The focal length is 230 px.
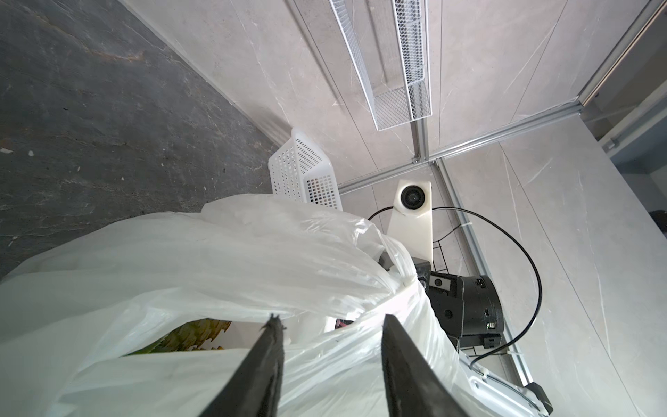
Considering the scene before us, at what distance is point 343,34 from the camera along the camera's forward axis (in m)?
0.357

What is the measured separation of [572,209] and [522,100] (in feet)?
1.212

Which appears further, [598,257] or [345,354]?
[598,257]

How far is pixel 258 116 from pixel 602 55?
0.961m

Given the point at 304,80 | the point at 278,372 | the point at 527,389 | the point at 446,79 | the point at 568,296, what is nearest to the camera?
the point at 278,372

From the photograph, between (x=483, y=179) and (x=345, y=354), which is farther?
(x=483, y=179)

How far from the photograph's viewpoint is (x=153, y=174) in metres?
0.322

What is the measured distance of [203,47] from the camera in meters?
0.456

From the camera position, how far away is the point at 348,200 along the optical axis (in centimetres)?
106.1

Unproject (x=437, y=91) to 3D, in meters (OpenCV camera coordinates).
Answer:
(0.295, -0.283, 0.658)

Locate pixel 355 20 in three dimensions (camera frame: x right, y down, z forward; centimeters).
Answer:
(4.5, -33.1, 46.1)

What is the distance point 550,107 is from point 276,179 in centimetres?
96.3

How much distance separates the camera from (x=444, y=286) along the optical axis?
0.208 metres

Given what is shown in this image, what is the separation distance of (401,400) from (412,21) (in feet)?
1.804

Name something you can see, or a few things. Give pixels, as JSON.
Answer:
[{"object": "yellow-green pineapple", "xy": [195, 333]}]

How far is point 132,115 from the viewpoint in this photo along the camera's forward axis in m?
0.317

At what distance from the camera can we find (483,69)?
615 mm

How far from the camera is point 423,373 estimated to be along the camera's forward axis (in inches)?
2.44
